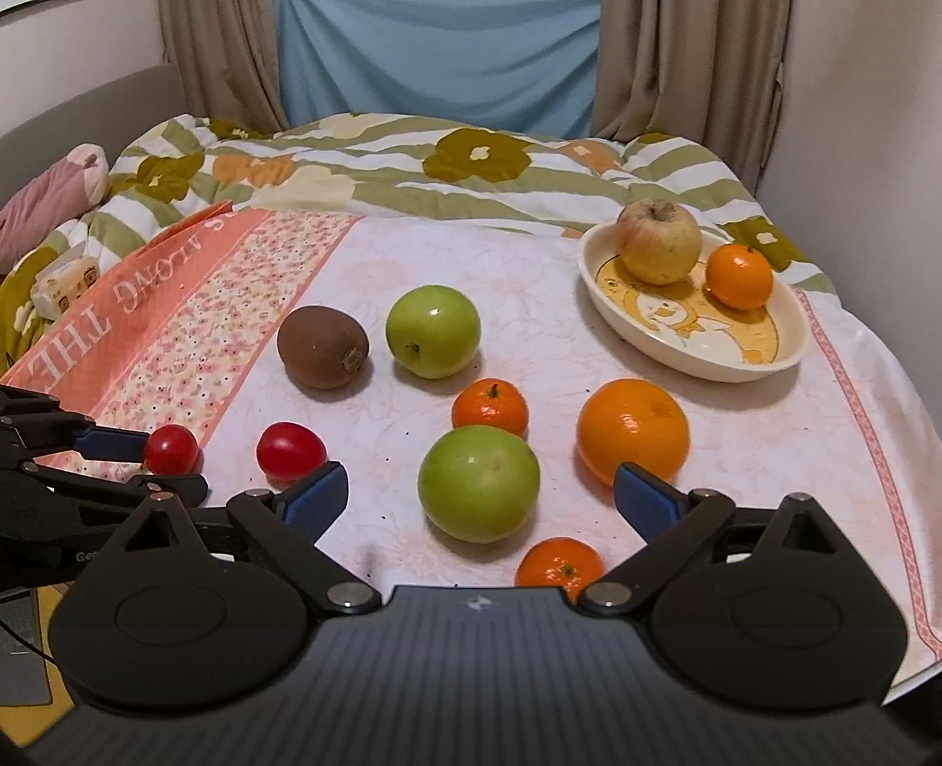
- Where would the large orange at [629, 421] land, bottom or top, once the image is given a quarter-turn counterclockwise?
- Top.
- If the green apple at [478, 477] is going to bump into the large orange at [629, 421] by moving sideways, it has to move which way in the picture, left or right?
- Right.
